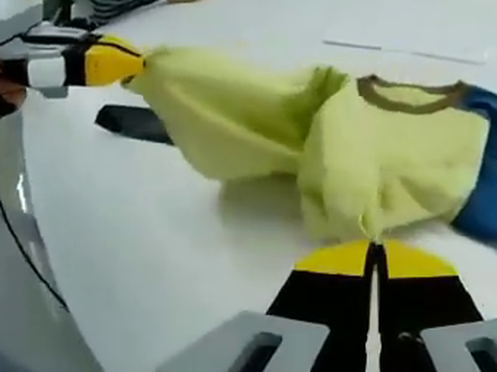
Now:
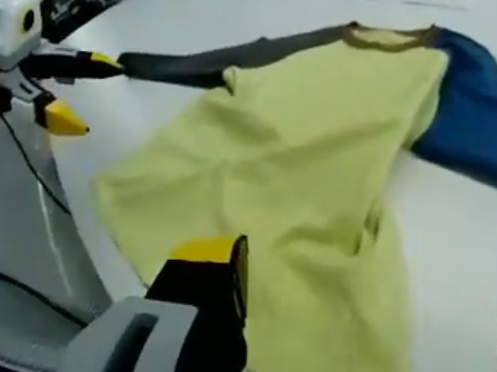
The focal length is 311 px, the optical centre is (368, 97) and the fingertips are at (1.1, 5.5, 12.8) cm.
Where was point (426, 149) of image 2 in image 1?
[466, 223]
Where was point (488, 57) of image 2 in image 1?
out of view
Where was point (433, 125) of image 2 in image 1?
[474, 197]
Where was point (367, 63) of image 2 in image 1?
[401, 127]
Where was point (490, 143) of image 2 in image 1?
out of view
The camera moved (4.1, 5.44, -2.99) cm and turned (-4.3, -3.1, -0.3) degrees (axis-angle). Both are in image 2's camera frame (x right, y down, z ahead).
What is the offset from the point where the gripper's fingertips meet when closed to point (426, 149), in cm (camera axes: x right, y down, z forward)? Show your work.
Match in image 1: (466, 223)
Lens distortion: too large to triangulate
Estimated depth ≈ 24.7 cm
Right of the camera = (x − centre x) × depth / focal length = (426 − 368) × 24.7 / 311 = 4.6 cm
Down from the camera = (y − centre y) × depth / focal length = (149 − 97) × 24.7 / 311 = 4.1 cm
From the fingertips = (right, down, depth) − fingertips = (4.6, 4.1, 24.7) − (1.1, 5.5, 12.8) = (3.5, -1.4, 11.9) cm
Between the fingers? no
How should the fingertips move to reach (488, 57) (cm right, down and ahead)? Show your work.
Match in image 1: out of view, so can't triangulate
Estimated depth ≈ 34.1 cm
Right of the camera ≈ 14.0 cm
Down from the camera ≈ -4.7 cm
From the fingertips = (right, down, depth) − fingertips = (14.0, -4.7, 34.1) − (1.1, 5.5, 12.8) = (12.9, -10.2, 21.3) cm
Between the fingers? no
